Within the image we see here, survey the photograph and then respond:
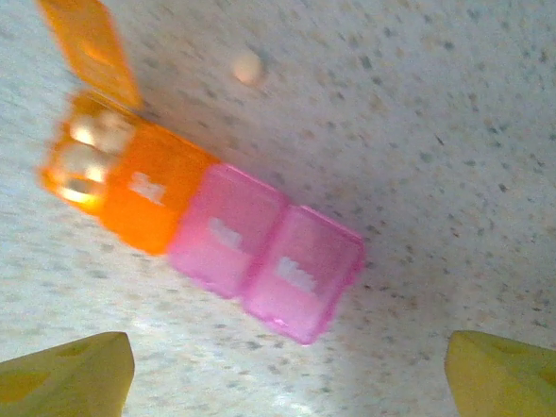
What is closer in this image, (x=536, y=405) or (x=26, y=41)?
(x=536, y=405)

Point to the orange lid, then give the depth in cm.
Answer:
(83, 40), 10.3 cm

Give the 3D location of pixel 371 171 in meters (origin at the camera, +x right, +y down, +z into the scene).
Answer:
(0.034, -0.013, 0.133)

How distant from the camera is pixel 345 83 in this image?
0.134 m

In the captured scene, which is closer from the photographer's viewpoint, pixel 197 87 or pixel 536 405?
pixel 536 405

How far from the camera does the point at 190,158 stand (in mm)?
124

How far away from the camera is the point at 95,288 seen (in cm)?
15.4

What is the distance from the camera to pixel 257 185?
119mm

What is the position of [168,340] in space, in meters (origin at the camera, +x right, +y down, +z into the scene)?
(-0.044, 0.053, 0.149)

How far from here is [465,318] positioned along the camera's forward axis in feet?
0.420

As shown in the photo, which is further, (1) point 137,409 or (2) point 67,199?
(1) point 137,409

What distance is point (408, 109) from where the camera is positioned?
13.0 centimetres

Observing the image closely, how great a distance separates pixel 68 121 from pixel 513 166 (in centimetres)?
15.7

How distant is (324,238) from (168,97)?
0.085 metres

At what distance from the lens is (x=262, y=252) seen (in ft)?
0.386

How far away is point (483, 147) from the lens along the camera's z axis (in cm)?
12.6

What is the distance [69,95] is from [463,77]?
0.504ft

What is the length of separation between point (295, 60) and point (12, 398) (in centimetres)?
12.7
